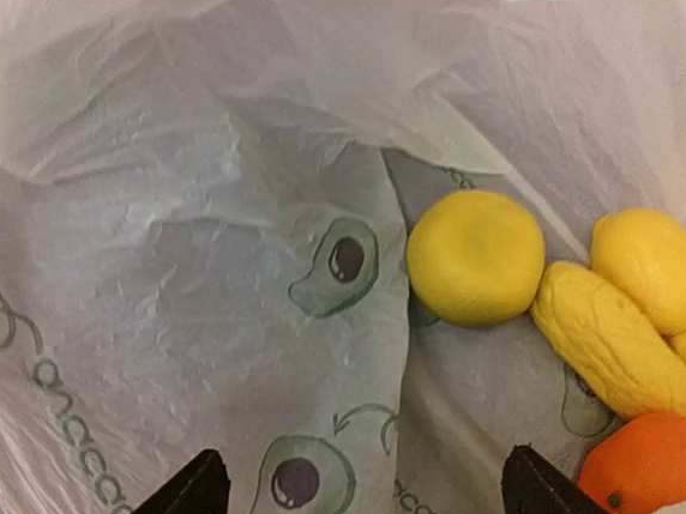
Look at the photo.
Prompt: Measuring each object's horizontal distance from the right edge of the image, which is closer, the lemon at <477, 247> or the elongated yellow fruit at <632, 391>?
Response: the elongated yellow fruit

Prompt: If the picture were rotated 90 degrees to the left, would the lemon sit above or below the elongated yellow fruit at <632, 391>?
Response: below

